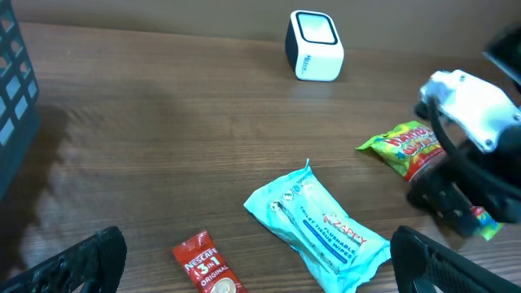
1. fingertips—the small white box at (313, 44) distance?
roughly 0.437 meters
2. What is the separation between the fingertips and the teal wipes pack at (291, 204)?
Around 0.160 meters to the teal wipes pack at (291, 204).
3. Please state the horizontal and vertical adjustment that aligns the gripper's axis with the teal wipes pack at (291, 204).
The alignment correction needed for the teal wipes pack at (291, 204) in the gripper's own frame is 0.030 meters right and 0.088 meters down.
